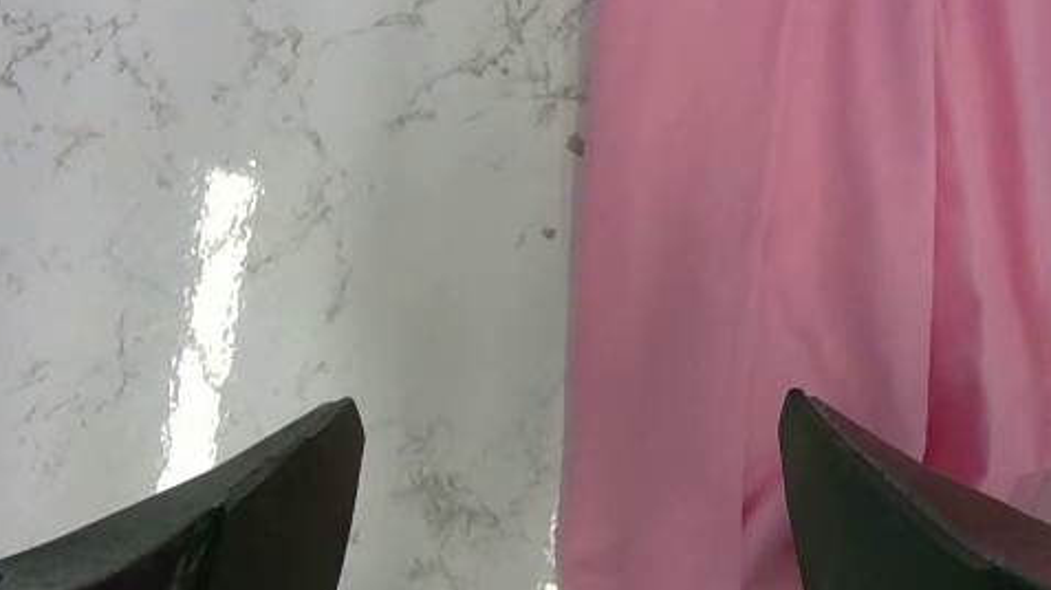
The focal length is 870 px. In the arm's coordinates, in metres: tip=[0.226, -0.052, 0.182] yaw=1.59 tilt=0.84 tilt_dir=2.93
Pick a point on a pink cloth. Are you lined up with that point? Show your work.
Pink cloth: pixel (856, 20)
Where the gripper would land if it went straight down: (455, 330)
Gap right in the picture ≈ 0.158 m
Gap up in the picture ≈ 0.119 m
Picture right, in the arm's axes = (cos(yaw), sin(yaw)) = (cos(1.59), sin(1.59)) = (-0.019, 1.000)
Picture up, in the arm's axes = (-sin(yaw), cos(yaw)) = (-1.000, -0.019)
Move = gap right × picture right + gap up × picture up = 0.158 × (-0.019, 1.000) + 0.119 × (-1.000, -0.019) = (-0.122, 0.156) m
New position = tip + move = (0.226, -0.052) + (-0.122, 0.156) = (0.104, 0.104) m
Length of the move = √((-0.122)² + 0.156²) = 0.198 m
Lined up (within 0.02 m)? 0.198 ≥ 0.02, so no
